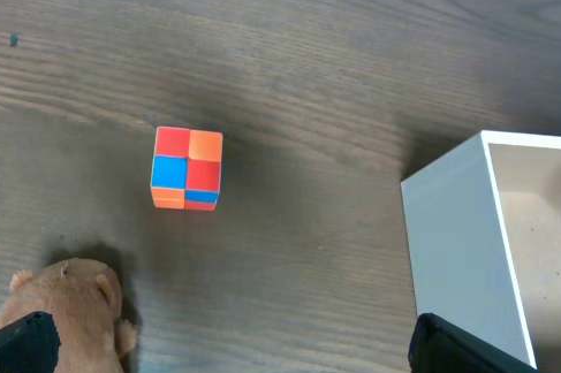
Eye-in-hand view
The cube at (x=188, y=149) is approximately five centimetres in width.
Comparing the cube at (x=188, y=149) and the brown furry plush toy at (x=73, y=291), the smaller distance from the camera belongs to the brown furry plush toy.
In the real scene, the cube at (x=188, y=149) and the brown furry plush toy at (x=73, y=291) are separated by twelve centimetres, point to point.
